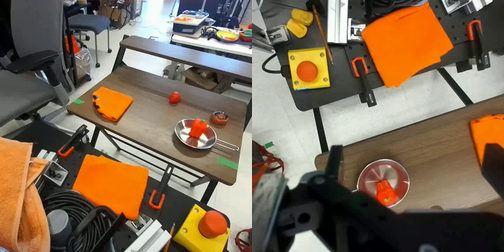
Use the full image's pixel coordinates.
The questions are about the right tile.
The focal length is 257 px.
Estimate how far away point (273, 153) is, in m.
1.36
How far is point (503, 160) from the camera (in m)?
0.14
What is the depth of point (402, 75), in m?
0.59
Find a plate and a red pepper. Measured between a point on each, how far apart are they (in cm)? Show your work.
Plate: at (368, 176), depth ≈ 68.7 cm
Red pepper: at (385, 193), depth ≈ 66.0 cm
Gap across the image ≈ 5.8 cm
Depth gap = 68.7 − 66.0 = 2.7 cm
Distance = √(gap across the image² + depth gap²) = √(5.8² + 2.7²) = 6.4 cm
